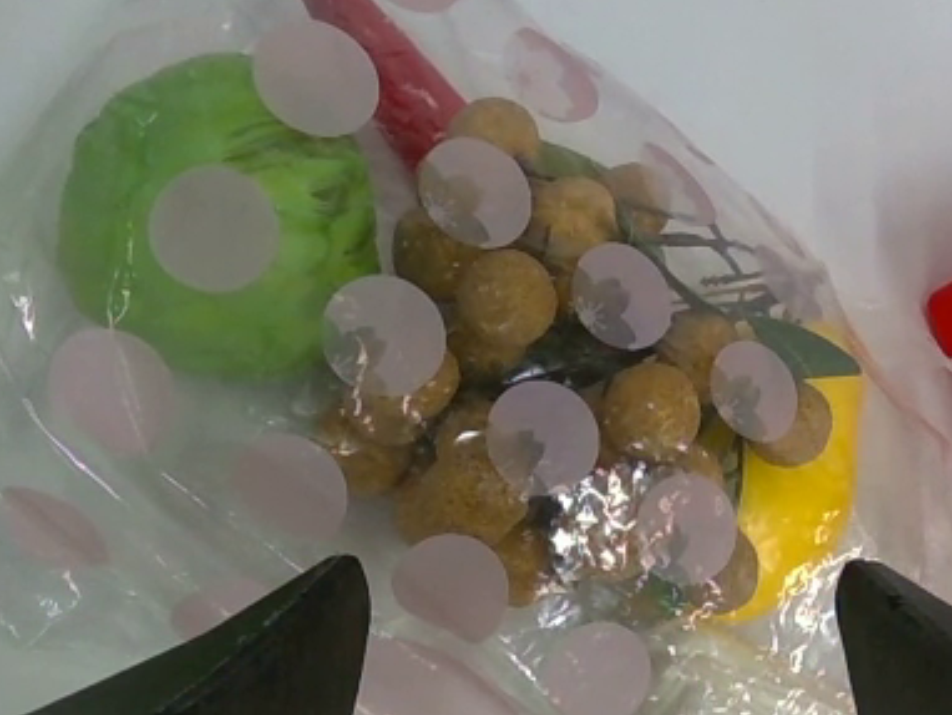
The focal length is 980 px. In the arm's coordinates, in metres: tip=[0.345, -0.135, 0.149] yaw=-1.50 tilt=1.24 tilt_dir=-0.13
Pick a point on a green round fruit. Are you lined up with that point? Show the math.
Green round fruit: pixel (200, 113)
Where the gripper would land if it went straight down: (390, 658)
Offset right in the image ≈ -0.064 m
Offset up in the image ≈ 0.105 m
Image right, in the arm's axes = (cos(yaw), sin(yaw)) = (cos(-1.50), sin(-1.50)) = (0.071, -0.997)
Image up, in the arm's axes = (-sin(yaw), cos(yaw)) = (0.997, 0.071)
Move = offset right × image right + offset up × image up = -0.064 × (0.071, -0.997) + 0.105 × (0.997, 0.071) = (0.100, 0.071) m
New position = tip + move = (0.345, -0.135) + (0.100, 0.071) = (0.445, -0.064) m
Length of the move = √(0.100² + 0.071²) = 0.123 m
Lined up (within 0.02 m)? 0.123 ≥ 0.02, so no
